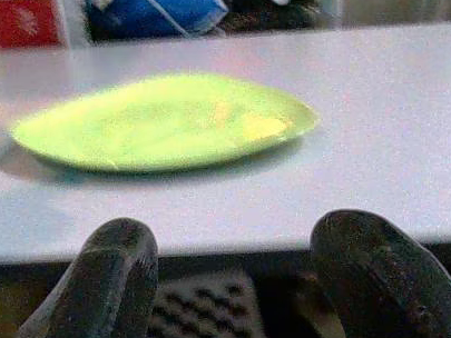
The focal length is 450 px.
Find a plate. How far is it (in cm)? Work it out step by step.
Position in the image: (176, 121)
Edges: (20, 144), (303, 104)
Apparent size = √((303 - 20)² + (144 - 104)²) = 286 px
Actual size ≈ 20.4 cm
Distance = focal length · actual size / apparent size = 450 · 20.4 / 286 = 32.1 cm
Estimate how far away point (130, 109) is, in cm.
39.4
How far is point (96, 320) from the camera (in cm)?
6.4
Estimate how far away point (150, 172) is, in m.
0.28
